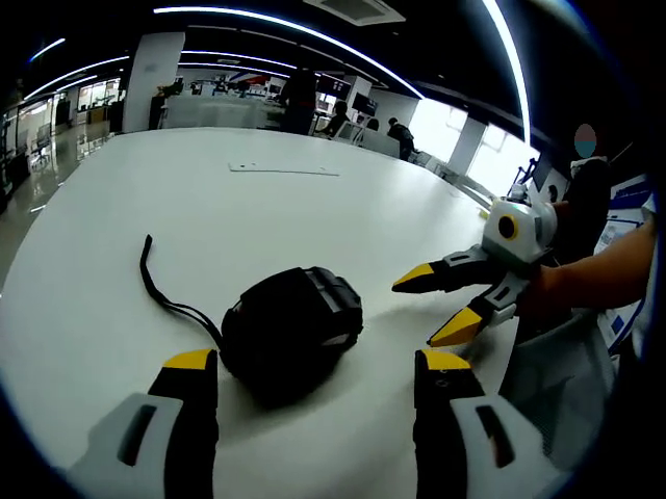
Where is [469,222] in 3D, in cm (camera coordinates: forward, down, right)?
(73.3, -12.4, 57.2)

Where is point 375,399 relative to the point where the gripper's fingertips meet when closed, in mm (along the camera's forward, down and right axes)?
(32, 60, 36)

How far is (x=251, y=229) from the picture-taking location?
0.900 feet

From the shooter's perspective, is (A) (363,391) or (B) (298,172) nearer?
(A) (363,391)

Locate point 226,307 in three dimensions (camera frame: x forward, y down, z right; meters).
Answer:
(0.176, 0.047, -0.088)

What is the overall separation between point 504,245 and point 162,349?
326 mm

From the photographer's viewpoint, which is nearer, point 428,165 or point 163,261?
point 163,261

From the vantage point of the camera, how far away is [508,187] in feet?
11.80

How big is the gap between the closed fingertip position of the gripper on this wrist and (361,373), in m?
0.07

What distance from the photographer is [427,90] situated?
4493 millimetres

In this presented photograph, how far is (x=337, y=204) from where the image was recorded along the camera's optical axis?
0.42 m

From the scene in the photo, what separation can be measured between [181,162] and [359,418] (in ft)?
1.80

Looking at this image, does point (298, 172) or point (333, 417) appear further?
point (298, 172)

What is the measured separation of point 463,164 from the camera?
4.46m

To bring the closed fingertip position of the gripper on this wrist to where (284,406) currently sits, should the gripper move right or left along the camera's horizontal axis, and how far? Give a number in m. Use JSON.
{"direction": "left", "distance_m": 0.033}

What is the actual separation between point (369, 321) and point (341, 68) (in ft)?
24.27

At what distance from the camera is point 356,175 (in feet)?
2.16

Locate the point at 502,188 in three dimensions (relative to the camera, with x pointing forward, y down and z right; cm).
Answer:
(373.6, -153.1, 412.1)

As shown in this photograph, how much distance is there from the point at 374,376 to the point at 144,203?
14.85 inches

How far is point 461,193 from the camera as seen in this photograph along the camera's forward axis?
1.41 m

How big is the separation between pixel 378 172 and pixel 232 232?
2.334 ft

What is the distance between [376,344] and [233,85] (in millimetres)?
5944

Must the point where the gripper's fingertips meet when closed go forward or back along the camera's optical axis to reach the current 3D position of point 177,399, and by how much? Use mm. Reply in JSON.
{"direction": "back", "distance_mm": 61}

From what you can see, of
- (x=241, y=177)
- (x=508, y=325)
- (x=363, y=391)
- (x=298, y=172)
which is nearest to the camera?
(x=363, y=391)

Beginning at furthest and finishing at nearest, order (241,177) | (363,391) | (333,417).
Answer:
(241,177) → (363,391) → (333,417)

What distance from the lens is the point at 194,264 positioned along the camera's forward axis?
19.8 centimetres

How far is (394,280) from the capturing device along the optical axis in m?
0.28
